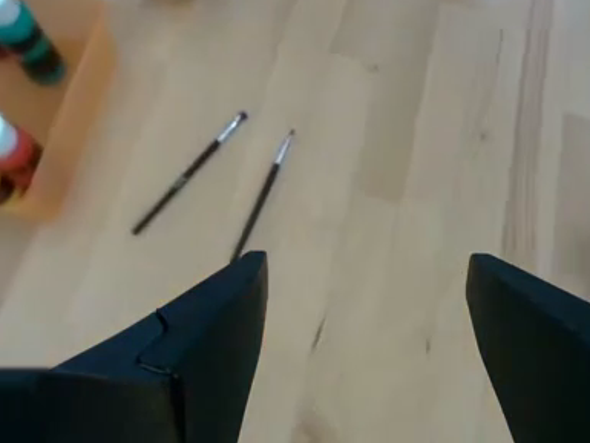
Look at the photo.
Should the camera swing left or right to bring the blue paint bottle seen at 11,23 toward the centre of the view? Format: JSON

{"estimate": "left"}

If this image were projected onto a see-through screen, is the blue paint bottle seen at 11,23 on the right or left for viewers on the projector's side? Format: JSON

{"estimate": "left"}

